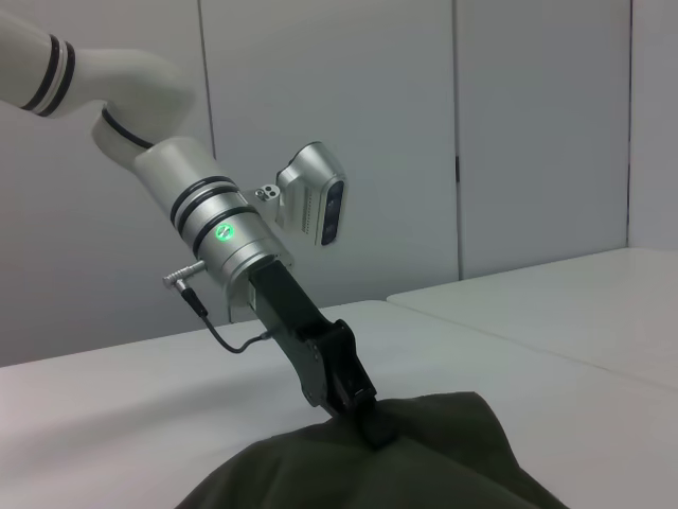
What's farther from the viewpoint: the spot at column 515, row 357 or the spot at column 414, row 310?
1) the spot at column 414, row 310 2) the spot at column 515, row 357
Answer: 1) the spot at column 414, row 310
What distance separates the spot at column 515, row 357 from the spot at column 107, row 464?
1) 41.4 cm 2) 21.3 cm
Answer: 1) 41.4 cm
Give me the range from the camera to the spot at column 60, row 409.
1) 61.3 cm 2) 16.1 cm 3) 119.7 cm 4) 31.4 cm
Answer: 1) 61.3 cm
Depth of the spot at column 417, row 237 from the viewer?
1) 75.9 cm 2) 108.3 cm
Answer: 2) 108.3 cm
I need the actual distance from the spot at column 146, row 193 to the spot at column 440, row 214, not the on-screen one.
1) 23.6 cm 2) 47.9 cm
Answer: 2) 47.9 cm
